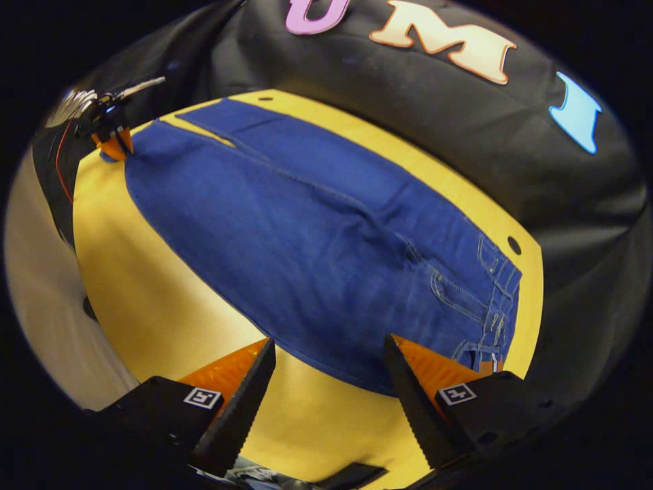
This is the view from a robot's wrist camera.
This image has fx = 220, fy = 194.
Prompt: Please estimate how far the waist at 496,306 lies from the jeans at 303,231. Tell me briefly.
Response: Roughly 33.8 centimeters in a straight line.

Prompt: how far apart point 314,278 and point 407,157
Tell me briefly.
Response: It comes to 45.1 centimeters.

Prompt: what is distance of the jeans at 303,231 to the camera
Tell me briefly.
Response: About 26.6 centimeters from the camera.

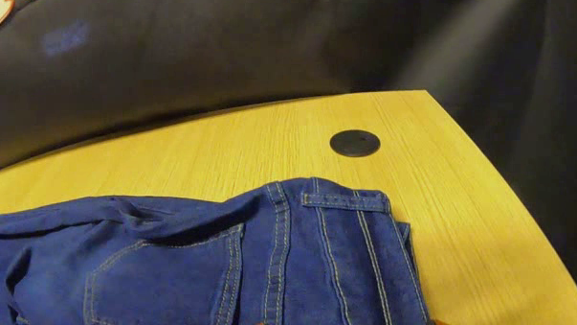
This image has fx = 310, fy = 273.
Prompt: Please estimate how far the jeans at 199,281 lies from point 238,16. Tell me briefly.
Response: Roughly 36.4 centimeters in a straight line.

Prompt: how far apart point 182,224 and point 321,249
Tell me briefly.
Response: It comes to 11.4 centimeters.

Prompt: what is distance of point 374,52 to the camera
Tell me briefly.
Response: About 43.0 centimeters from the camera.

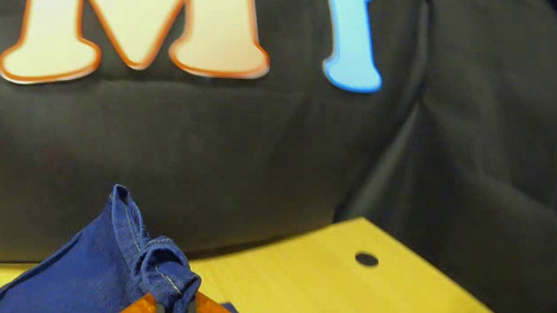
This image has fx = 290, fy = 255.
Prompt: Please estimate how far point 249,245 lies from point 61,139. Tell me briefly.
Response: Roughly 35.1 centimeters in a straight line.

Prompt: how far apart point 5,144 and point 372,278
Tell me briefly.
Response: It comes to 58.1 centimeters.

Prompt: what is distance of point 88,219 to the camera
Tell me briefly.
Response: About 30.7 centimeters from the camera.

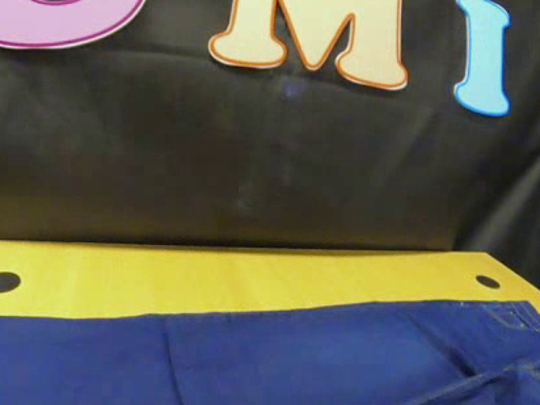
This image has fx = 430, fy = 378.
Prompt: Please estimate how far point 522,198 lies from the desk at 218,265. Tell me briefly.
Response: Roughly 64.0 centimeters in a straight line.

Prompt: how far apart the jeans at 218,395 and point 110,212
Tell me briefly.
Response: It comes to 35.0 centimeters.

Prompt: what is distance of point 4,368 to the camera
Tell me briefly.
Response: About 30.9 centimeters from the camera.

